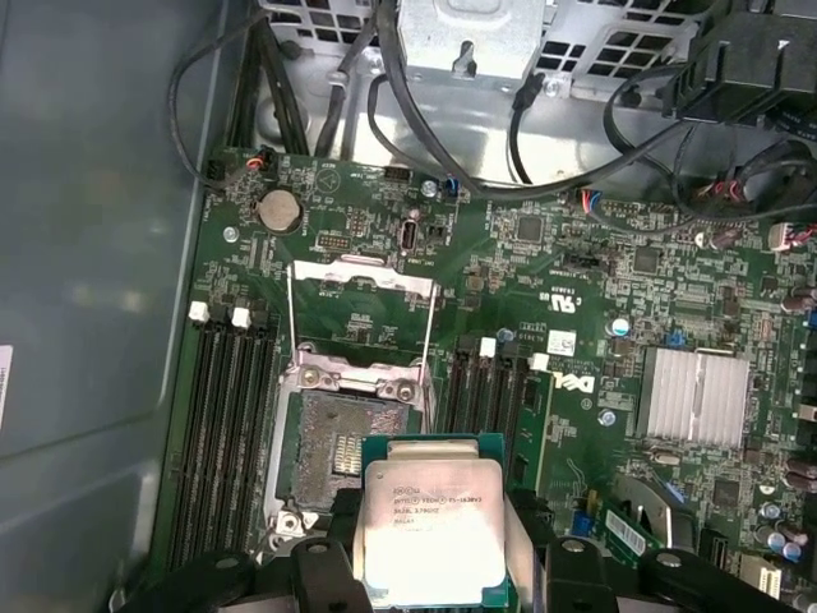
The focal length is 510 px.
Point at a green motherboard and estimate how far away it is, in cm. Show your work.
Pixel: (557, 312)
Edges: (180, 364), (797, 395)
Apparent size = sqrt((797 - 180)^2 + (395 - 364)^2) = 618 px
Real size ≈ 29.9 cm
Depth = focal length * real size / apparent size = 510 * 29.9 / 618 = 24.7 cm
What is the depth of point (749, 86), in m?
0.174
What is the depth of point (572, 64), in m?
0.249
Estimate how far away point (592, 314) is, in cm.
24.6
